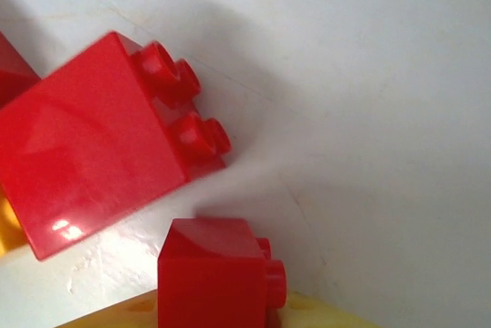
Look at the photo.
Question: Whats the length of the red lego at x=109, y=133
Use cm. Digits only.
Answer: 4.9

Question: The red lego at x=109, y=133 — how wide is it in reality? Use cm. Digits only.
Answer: 3.1

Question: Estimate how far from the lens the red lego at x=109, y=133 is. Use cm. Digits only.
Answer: 6.7

